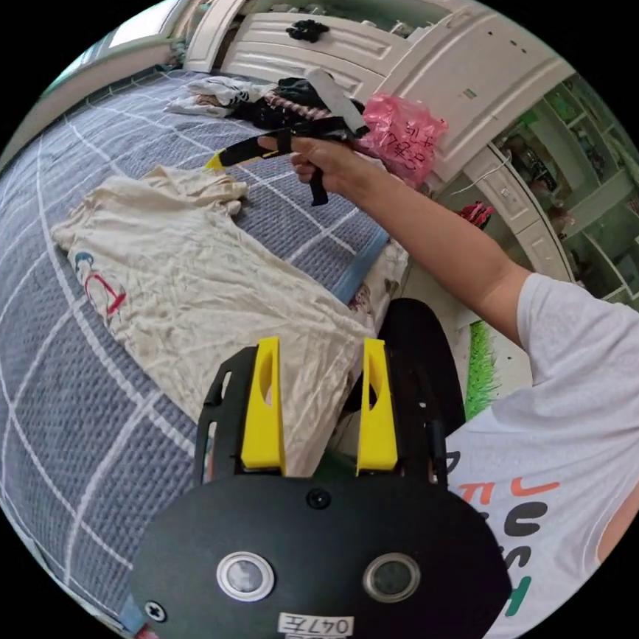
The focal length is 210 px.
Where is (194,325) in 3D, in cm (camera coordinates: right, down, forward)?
(-13.4, 0.4, 20.0)

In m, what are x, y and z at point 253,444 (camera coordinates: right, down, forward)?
(-0.024, 0.043, 0.062)

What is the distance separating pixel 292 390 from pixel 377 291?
0.800 ft

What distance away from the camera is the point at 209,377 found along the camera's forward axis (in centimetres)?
18.5

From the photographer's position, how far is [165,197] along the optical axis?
0.25 m

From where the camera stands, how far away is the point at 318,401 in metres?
0.23

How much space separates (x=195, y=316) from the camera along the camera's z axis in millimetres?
204

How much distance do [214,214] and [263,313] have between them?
189mm

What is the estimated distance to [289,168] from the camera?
0.41 meters

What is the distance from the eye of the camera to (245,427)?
2.67 inches

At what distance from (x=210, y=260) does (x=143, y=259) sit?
0.09 metres

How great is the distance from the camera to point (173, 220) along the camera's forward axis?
9.71 inches

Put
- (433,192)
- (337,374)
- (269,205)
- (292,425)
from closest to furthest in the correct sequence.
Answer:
(292,425)
(337,374)
(269,205)
(433,192)

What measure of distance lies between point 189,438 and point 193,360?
0.08 m

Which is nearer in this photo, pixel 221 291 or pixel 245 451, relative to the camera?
pixel 245 451

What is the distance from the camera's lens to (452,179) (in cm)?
71.9

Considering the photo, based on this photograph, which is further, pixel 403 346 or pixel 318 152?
pixel 403 346

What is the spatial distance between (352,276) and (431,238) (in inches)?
5.71

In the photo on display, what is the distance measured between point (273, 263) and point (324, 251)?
0.336 ft

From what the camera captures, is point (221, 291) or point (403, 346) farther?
point (403, 346)

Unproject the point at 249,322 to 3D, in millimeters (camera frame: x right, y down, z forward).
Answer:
(-79, 2, 228)

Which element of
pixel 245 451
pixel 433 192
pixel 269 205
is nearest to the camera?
pixel 245 451

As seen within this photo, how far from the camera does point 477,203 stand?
72.3cm
